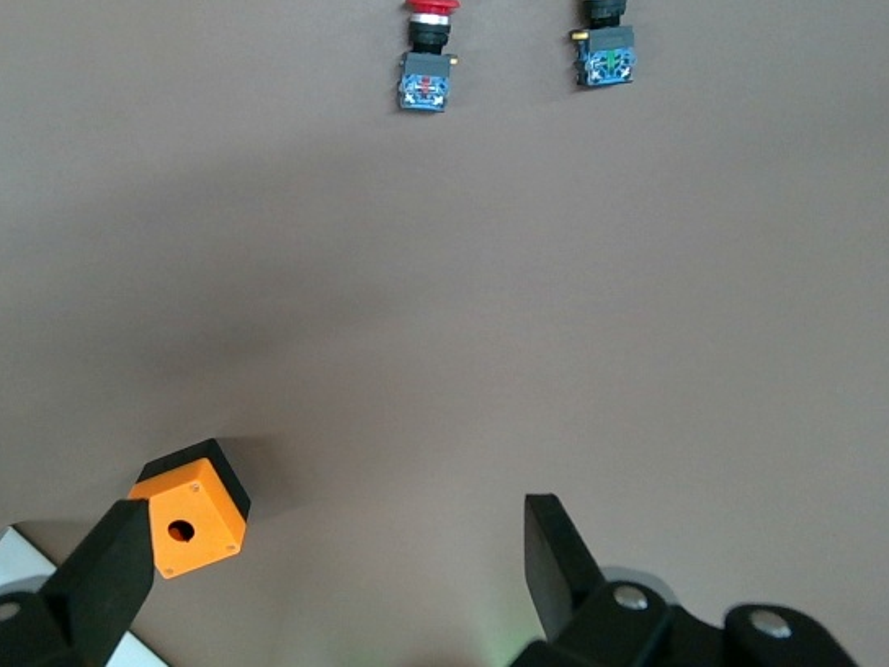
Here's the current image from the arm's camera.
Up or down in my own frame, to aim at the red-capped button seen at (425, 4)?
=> up
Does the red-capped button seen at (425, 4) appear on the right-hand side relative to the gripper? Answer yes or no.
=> yes
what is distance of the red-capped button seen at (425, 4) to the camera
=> roughly 17.0 in
